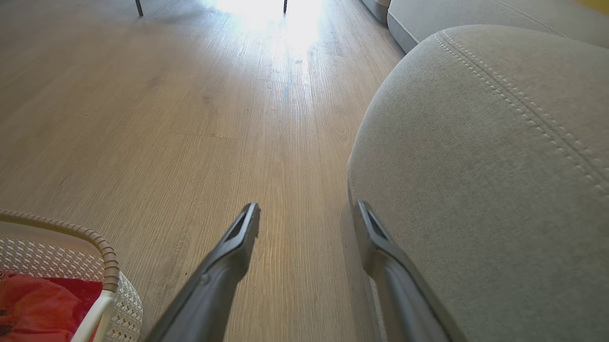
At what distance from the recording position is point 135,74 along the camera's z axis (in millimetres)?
704

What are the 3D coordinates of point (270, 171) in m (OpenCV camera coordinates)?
(-0.074, 0.002, 0.522)

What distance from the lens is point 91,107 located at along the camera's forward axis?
0.584 meters

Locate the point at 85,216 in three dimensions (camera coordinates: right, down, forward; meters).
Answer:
(-0.377, 0.080, 0.399)

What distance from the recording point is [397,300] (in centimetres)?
6.8

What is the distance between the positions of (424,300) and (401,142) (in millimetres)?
190

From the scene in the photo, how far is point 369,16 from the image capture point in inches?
58.20

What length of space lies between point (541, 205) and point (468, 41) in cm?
15.9

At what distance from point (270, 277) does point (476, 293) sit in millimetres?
299

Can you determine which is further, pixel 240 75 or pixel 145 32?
pixel 145 32

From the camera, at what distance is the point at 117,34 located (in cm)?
86.4

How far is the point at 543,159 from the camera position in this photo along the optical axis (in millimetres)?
124

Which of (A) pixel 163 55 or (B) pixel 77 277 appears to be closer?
(B) pixel 77 277

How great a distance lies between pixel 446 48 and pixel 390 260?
0.224 metres

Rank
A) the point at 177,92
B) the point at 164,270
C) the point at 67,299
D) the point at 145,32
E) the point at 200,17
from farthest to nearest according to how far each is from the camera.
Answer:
the point at 200,17 > the point at 145,32 > the point at 177,92 > the point at 164,270 > the point at 67,299

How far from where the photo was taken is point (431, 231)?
0.182 metres

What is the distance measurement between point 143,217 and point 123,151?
189mm

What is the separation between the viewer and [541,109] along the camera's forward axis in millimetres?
134

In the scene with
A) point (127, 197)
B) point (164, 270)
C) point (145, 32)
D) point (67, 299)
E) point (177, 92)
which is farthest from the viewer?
point (145, 32)

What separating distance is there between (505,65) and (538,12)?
585 millimetres

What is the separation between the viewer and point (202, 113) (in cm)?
62.7

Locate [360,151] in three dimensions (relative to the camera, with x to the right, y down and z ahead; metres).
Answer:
(0.080, -0.026, 0.331)

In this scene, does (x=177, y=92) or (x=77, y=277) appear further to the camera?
(x=177, y=92)
